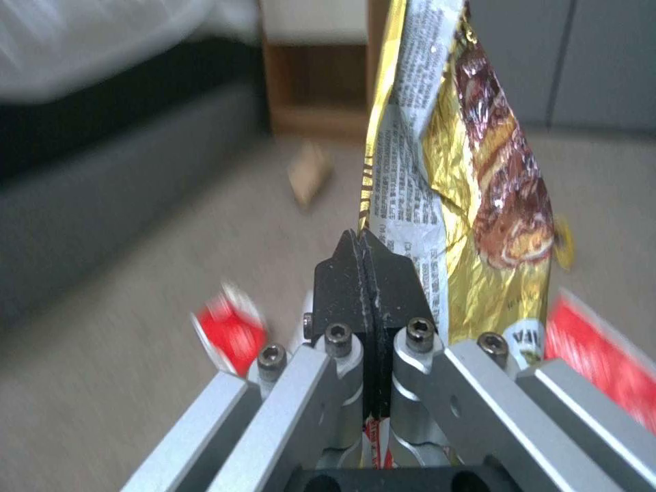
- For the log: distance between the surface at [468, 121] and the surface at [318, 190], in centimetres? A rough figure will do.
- Around 69 centimetres.
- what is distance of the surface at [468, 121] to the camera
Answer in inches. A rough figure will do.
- Around 7 inches.
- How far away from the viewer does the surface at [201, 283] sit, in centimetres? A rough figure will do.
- Roughly 63 centimetres.
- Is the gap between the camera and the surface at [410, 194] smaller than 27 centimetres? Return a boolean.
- True
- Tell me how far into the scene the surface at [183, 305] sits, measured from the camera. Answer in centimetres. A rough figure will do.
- Close to 60 centimetres.
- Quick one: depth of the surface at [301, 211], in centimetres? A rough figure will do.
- It's roughly 78 centimetres from the lens.
